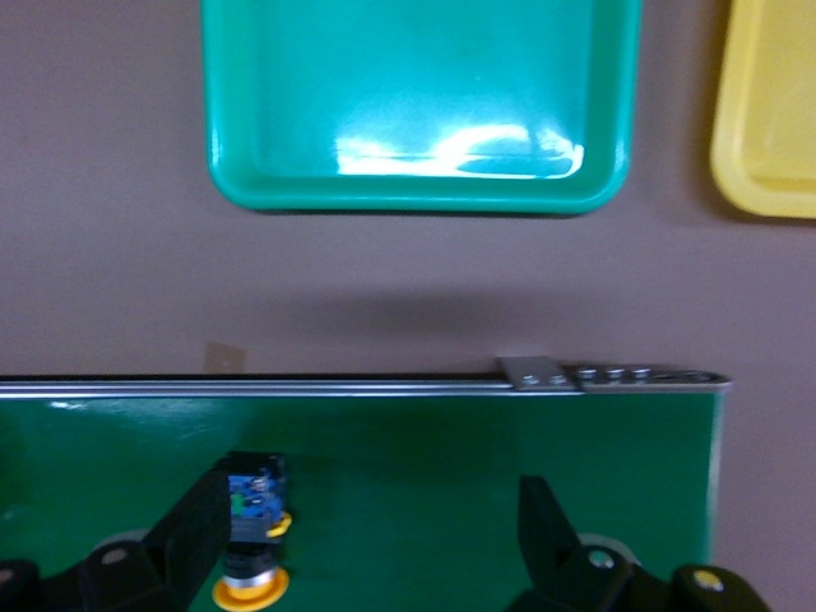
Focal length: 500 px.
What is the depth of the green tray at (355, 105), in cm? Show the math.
Actual span ≈ 25.1 cm
Edge pixels: (205, 107), (631, 107)
Span in pixels = 631 − 205 = 426 px
Distance from the camera = focal length × actual span ÷ span in pixels = 500 × 25.1 ÷ 426 = 29.5 cm
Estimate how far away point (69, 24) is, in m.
0.32
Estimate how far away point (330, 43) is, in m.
0.31
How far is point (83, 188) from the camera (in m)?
0.33
